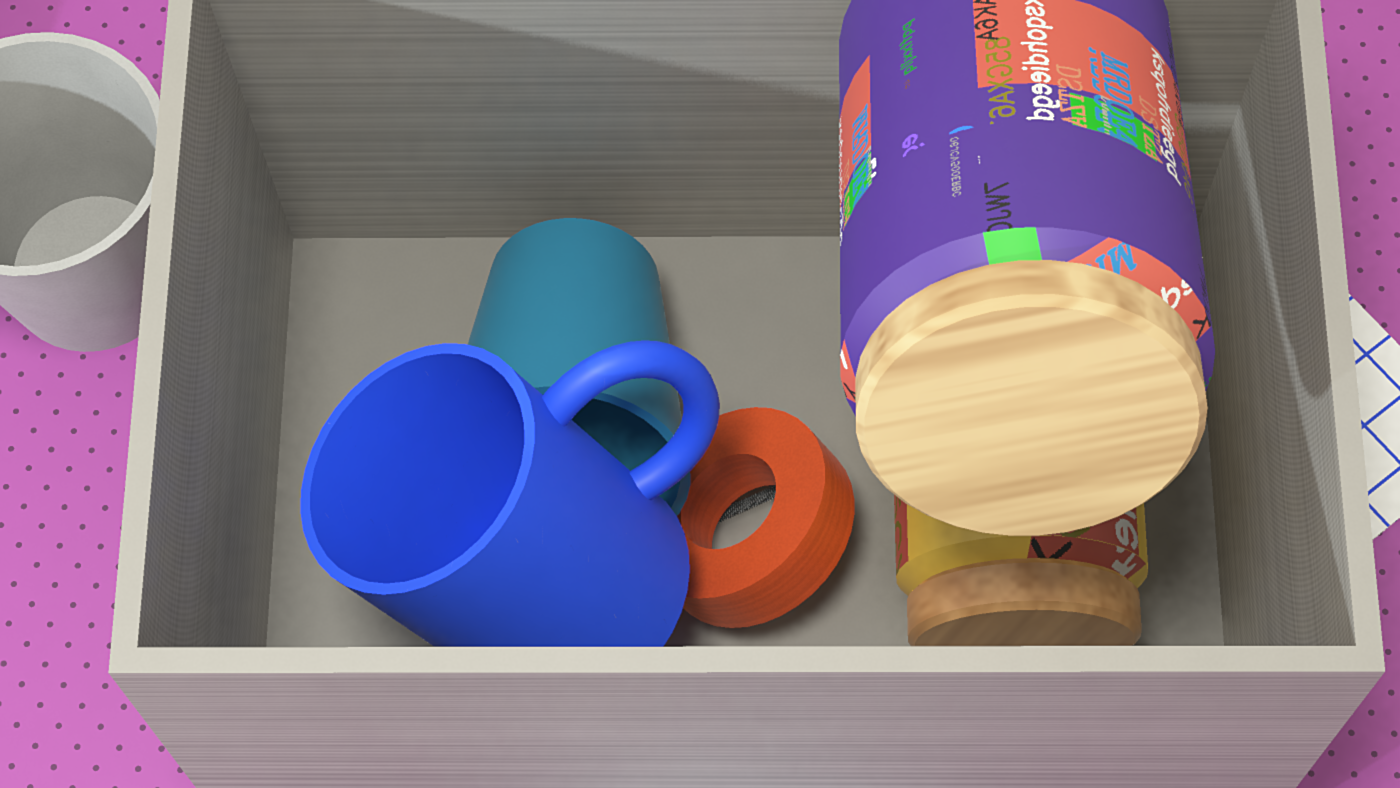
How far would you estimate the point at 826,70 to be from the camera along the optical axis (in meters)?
0.76

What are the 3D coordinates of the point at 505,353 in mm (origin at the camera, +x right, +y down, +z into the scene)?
(-55, -11, 767)

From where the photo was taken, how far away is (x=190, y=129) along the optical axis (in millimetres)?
704

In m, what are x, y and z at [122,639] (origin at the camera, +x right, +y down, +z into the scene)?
(-0.137, 0.058, 0.641)

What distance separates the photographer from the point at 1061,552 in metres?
0.75

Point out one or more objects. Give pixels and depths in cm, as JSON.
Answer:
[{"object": "jar", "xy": [1019, 258], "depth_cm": 60.9}, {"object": "mug", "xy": [457, 471], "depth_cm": 76.7}]

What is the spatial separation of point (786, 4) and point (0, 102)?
10.00 inches

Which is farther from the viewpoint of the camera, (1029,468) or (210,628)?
(210,628)

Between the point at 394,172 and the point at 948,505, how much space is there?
0.25 m

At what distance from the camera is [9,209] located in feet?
2.81

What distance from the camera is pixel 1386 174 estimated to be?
87.4 centimetres

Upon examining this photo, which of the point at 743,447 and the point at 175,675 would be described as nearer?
the point at 175,675

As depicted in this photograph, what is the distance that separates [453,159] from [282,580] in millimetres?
138

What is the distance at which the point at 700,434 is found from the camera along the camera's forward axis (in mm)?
742

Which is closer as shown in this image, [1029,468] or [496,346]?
[1029,468]

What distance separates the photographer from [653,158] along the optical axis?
0.81 metres

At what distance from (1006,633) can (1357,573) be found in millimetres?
143

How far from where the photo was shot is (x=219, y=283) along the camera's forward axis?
0.74m
